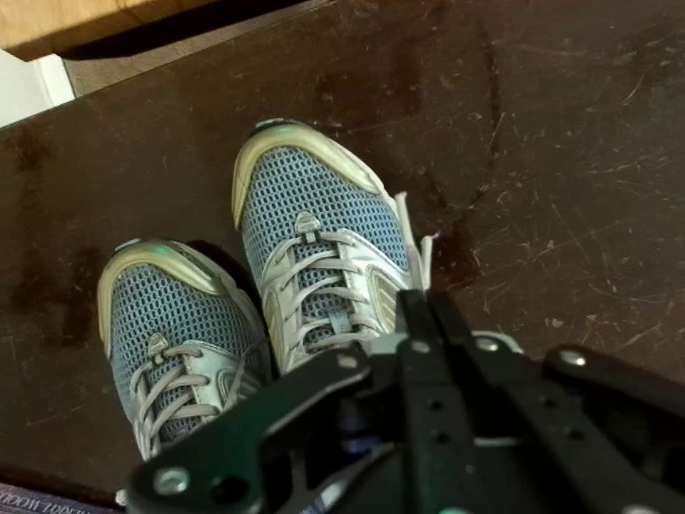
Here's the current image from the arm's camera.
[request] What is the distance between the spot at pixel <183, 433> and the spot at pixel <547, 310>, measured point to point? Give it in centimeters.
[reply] 24
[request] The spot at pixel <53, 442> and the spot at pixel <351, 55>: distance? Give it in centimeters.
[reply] 36
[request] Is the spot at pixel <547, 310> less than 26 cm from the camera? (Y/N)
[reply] N.
